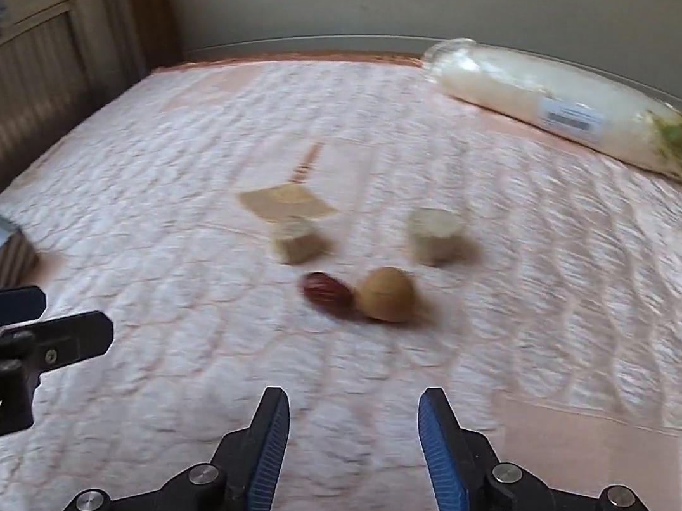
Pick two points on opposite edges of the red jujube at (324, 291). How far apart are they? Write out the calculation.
Physical size ≈ 2.9 cm
Edges: (301, 280), (354, 307)
Apparent size = √((354 - 301)² + (307 - 280)²) = 59 px
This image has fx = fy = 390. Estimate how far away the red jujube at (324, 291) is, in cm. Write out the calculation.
Distance from the camera = focal length · physical size / apparent size = 390 · 2.9 / 59 = 19.2 cm
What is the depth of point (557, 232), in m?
0.226
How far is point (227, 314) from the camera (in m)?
0.201
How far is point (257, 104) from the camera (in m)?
0.382
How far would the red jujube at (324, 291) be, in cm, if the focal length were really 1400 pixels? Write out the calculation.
Distance from the camera = focal length · physical size / apparent size = 1400 · 2.9 / 59 = 68.8 cm
